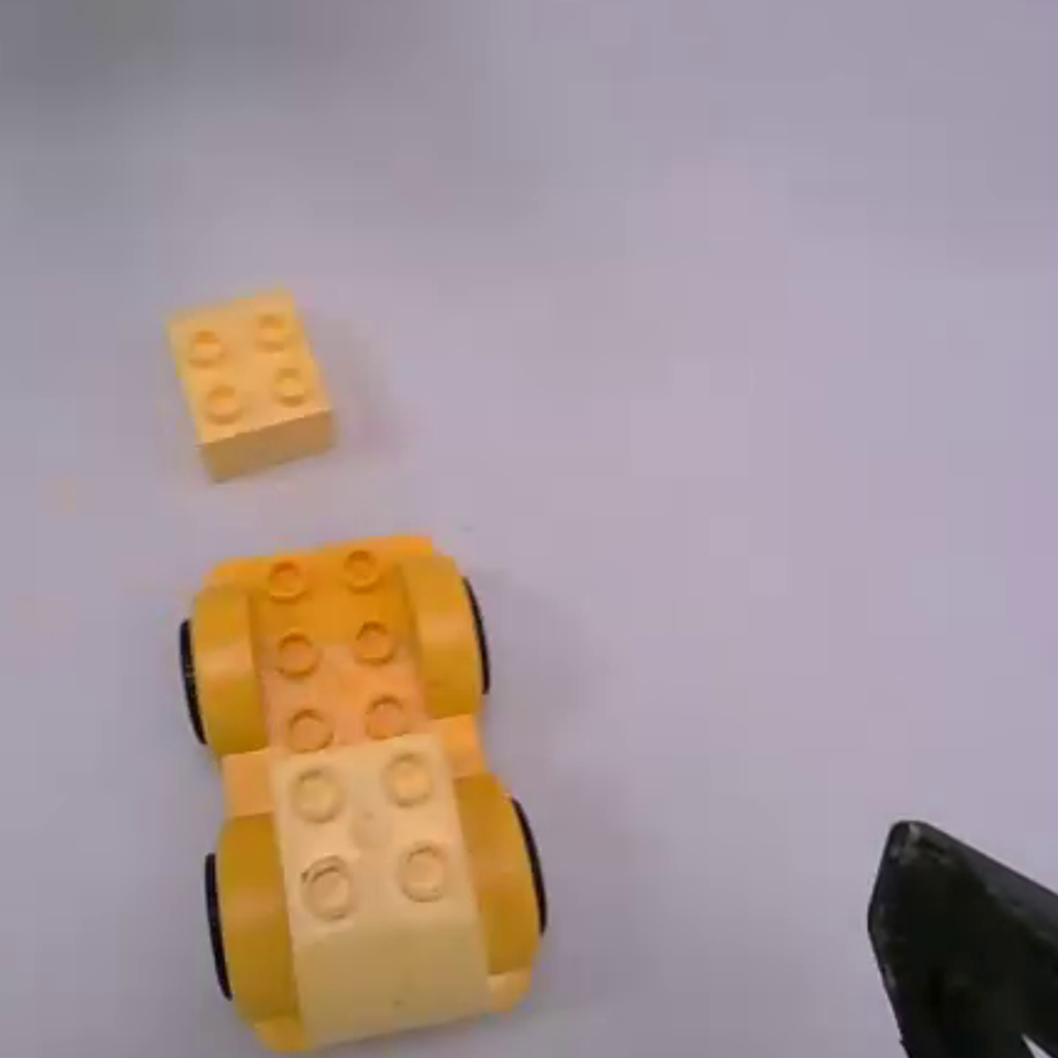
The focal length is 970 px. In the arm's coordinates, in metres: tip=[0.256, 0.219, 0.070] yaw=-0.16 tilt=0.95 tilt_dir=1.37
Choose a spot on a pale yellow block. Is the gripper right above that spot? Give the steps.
Pale yellow block: pixel (381, 891)
Where the gripper would land: (379, 948)
Gap right in the image ≈ 0.000 m
Gap up in the image ≈ 0.008 m
Image right, in the arm's axes = (cos(yaw), sin(yaw)) = (cos(-0.16), sin(-0.16)) = (0.987, -0.159)
Image up, in the arm's axes = (-sin(yaw), cos(yaw)) = (0.159, 0.987)
Move = gap right × image right + gap up × image up = 0.000 × (0.987, -0.159) + 0.008 × (0.159, 0.987) = (0.001, 0.008) m
New position = tip + move = (0.256, 0.219) + (0.001, 0.008) = (0.257, 0.227) m
Length of the move = √(0.001² + 0.008²) = 0.008 m
Lined up (within 0.02 m)? 0.008 < 0.02, so yes
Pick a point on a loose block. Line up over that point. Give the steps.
Loose block: pixel (250, 384)
Where the gripper would land: (379, 948)
Gap right in the image ≈ -0.031 m
Gap up in the image ≈ 0.122 m
Image right, in the arm's axes = (cos(yaw), sin(yaw)) = (cos(-0.16), sin(-0.16)) = (0.987, -0.159)
Image up, in the arm's axes = (-sin(yaw), cos(yaw)) = (0.159, 0.987)
Move = gap right × image right + gap up × image up = -0.031 × (0.987, -0.159) + 0.122 × (0.159, 0.987) = (-0.011, 0.125) m
New position = tip + move = (0.256, 0.219) + (-0.011, 0.125) = (0.245, 0.344) m
Length of the move = √((-0.011)² + 0.125²) = 0.125 m
Already lined up (within 0.02 m)? 0.125 ≥ 0.02, so no
